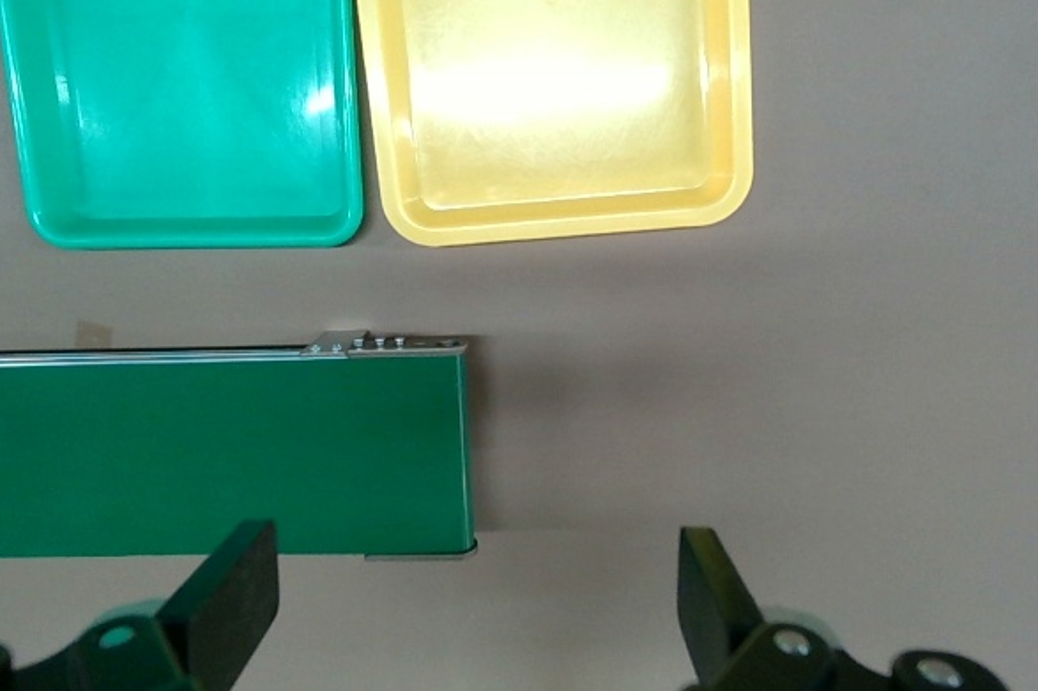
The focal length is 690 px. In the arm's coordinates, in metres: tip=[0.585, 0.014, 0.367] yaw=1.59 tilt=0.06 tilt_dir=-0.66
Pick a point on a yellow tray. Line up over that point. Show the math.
Yellow tray: at (554, 11)
Going straight down, the gripper lands at: (528, 292)
Offset right in the image ≈ 0.021 m
Offset up in the image ≈ 0.206 m
Image right, in the arm's axes = (cos(yaw), sin(yaw)) = (cos(1.59), sin(1.59)) = (-0.019, 1.000)
Image up, in the arm's axes = (-sin(yaw), cos(yaw)) = (-1.000, -0.019)
Move = offset right × image right + offset up × image up = 0.021 × (-0.019, 1.000) + 0.206 × (-1.000, -0.019) = (-0.206, 0.017) m
Goal = tip + move = (0.585, 0.014) + (-0.206, 0.017) = (0.379, 0.031) m
Distance to move = √((-0.206)² + 0.017²) = 0.207 m
Lined up before the move (within 0.02 m)? 0.207 ≥ 0.02, so no
